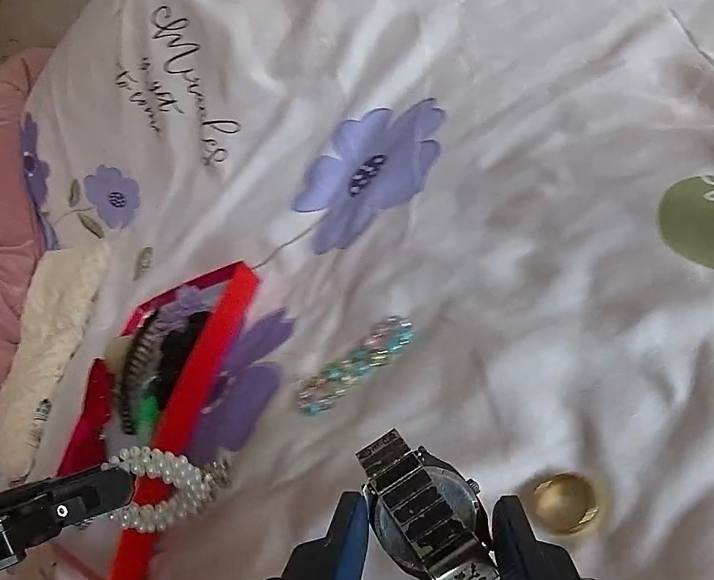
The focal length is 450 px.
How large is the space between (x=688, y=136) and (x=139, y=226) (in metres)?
0.730

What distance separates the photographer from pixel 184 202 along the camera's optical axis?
0.595m

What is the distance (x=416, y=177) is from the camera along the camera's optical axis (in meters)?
0.341

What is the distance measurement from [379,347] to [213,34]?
468mm

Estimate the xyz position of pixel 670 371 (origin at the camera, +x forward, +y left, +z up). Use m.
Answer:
(0.137, -0.116, -0.026)

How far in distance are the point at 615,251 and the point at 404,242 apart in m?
0.147

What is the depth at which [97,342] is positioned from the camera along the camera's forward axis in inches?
23.26

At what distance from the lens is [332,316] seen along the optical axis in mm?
304

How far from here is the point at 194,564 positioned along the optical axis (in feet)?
0.717

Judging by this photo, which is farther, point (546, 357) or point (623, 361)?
point (546, 357)

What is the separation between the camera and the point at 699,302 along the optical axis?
0.144 metres

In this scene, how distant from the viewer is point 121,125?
23.88 inches

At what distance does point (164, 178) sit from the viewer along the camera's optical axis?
2.088 feet

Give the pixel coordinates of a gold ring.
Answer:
(568, 503)

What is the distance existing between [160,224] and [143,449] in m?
0.507

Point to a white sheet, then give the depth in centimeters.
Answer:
(563, 297), 18.9 centimeters

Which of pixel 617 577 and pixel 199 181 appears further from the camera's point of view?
pixel 199 181

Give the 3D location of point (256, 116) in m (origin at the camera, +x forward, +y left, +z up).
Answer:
(0.519, 0.127, 0.217)

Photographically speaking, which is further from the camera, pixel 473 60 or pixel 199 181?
pixel 199 181
